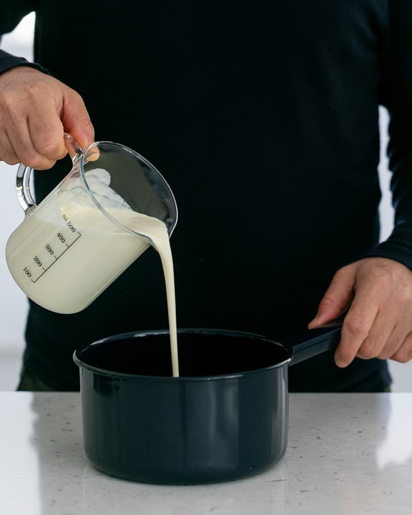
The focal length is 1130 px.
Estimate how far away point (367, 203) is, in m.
1.195
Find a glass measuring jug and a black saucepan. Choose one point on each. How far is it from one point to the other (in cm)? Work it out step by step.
Glass measuring jug: at (86, 225), depth ≈ 87.0 cm
Black saucepan: at (189, 404), depth ≈ 81.4 cm
Difference across the image ≈ 15.4 cm
Depth difference = 87.0 - 81.4 = 5.6 cm
Straight-line distance = √(difference across the image² + depth difference²) = √(15.4² + 5.6²) = 16.4 cm
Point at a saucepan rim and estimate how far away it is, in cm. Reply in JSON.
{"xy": [184, 377], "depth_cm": 81.1}
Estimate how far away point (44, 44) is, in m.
1.188
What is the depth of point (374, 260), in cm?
103.6
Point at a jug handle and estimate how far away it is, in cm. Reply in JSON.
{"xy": [27, 172], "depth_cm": 94.8}
